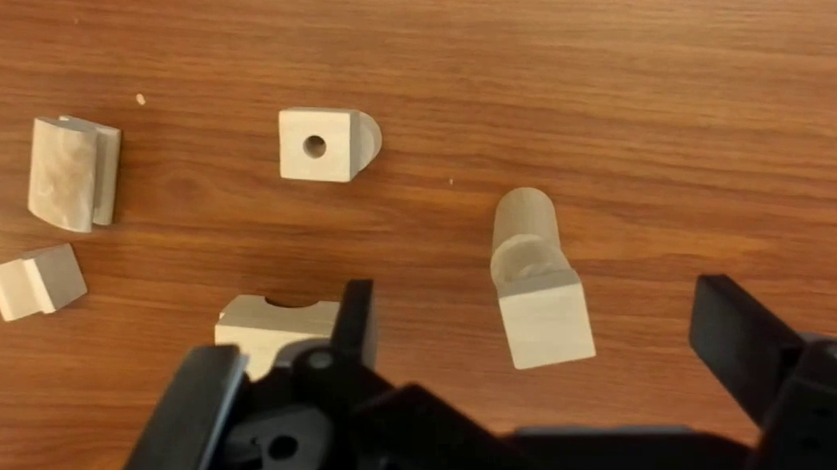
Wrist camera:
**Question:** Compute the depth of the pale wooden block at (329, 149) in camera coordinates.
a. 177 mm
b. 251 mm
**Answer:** b. 251 mm

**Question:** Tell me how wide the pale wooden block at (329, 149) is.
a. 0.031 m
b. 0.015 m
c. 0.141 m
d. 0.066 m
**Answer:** a. 0.031 m

